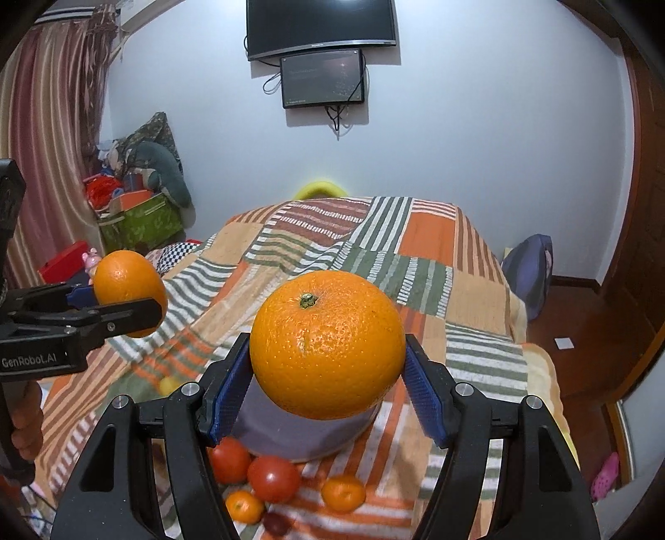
Nearer to camera: the grey-purple bowl at [291, 436], or the point at [399, 76]?
The nearer one is the grey-purple bowl at [291, 436].
How far away does the point at [183, 81] sit from the point where this was shot?
41.5 in or so.
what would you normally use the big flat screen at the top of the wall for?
it's normally used for watching shows, films or other video.
Along the viewing direction, how far away is the small yellow fruit at [168, 384]?
9.9 in, roughly.
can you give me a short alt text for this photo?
robot grippers holding oranges above a bed with a striped patchwork cover, a plate and small fruits.
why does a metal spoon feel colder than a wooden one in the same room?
metal conducts heat away from your hand faster than wood does.
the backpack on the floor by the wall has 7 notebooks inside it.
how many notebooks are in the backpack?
7 notebooks
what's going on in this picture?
a black gripper holds a large orange over a plate on a bed, with another gripper holding an orange on the left and a few small red and orange fruits lying nearby.
Estimate the camera's range to the point at [432, 231].
Close to 21.1 in.
